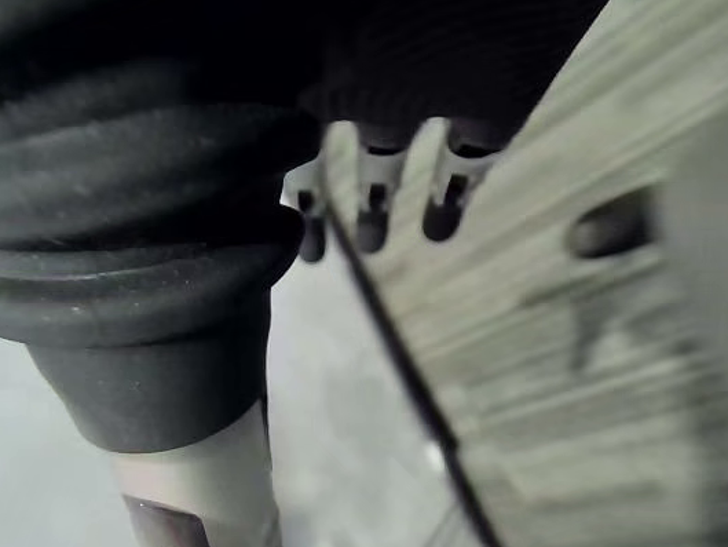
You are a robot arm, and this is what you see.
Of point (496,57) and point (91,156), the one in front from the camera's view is point (91,156).
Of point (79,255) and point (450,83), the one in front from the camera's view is point (79,255).
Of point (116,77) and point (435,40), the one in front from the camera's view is point (116,77).
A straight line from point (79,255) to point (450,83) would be 7.0cm long.
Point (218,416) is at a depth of 6.9cm.
